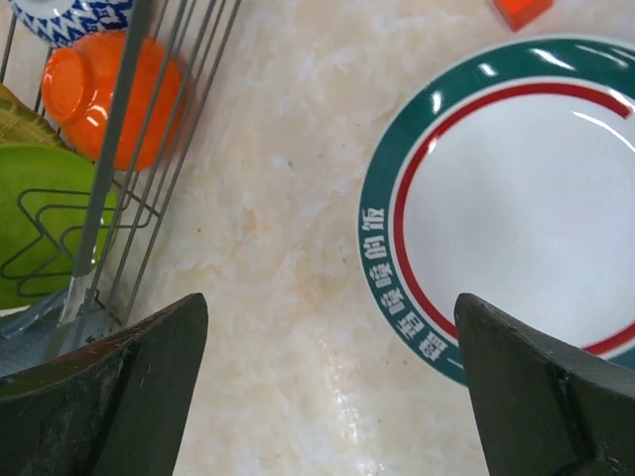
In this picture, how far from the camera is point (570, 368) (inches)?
Roughly 3.1 inches from the viewpoint.
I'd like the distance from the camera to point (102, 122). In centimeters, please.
About 31.4 centimeters from the camera.
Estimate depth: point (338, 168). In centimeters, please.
30.4 centimeters.
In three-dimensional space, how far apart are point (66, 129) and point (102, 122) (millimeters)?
Best guess: 38 millimeters.
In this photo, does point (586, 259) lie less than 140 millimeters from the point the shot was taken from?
No
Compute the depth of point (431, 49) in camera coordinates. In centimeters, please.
26.9 centimeters from the camera.
